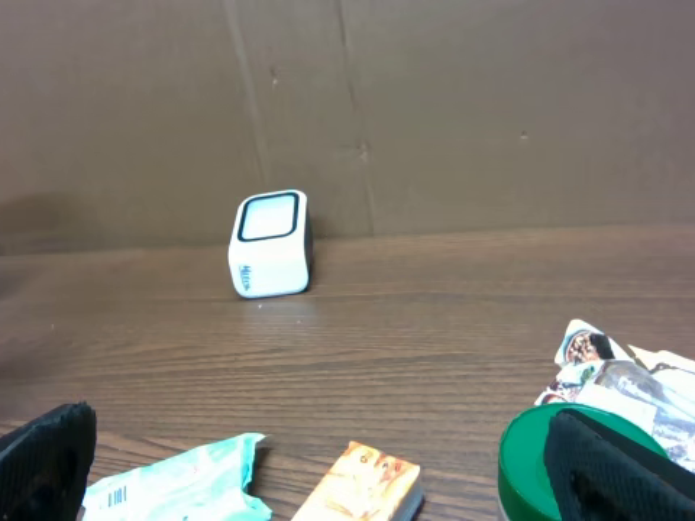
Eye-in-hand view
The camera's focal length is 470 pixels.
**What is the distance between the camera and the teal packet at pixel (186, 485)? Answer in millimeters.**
290 millimetres

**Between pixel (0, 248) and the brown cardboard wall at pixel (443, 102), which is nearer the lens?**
the brown cardboard wall at pixel (443, 102)

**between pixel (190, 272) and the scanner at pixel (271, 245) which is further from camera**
pixel (190, 272)

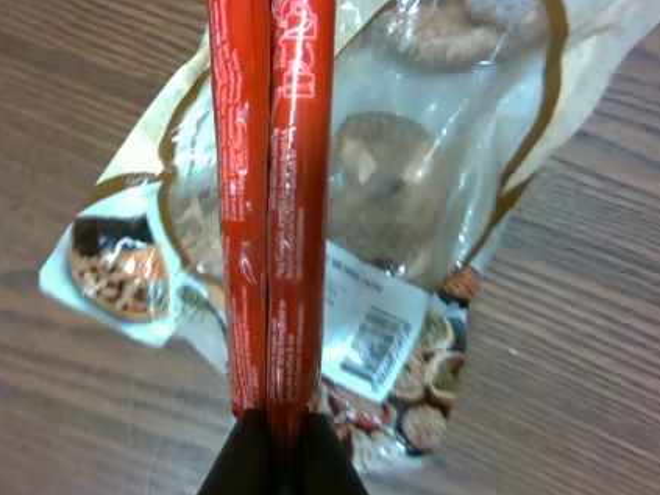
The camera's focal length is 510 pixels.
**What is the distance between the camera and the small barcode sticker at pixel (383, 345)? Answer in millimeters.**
158 millimetres

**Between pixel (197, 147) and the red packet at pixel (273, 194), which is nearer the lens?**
the red packet at pixel (273, 194)

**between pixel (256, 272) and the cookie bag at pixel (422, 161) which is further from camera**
the cookie bag at pixel (422, 161)

